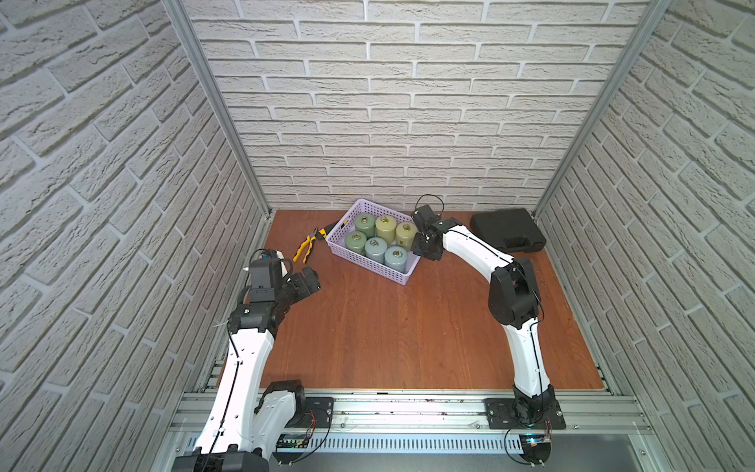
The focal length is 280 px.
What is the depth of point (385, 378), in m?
0.813
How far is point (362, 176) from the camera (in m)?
1.133
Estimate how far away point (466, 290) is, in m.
1.001
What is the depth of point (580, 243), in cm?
99.6
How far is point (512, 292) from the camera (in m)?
0.575
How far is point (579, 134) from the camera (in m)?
0.965
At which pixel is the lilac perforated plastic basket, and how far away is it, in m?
(336, 238), 1.080 m
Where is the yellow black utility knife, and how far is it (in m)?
(324, 231), 1.129 m
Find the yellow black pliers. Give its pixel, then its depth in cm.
(316, 234), 112.8 cm
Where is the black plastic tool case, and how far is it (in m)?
(514, 231), 1.089 m
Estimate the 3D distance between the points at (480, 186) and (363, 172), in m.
0.480
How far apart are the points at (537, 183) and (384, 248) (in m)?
0.689
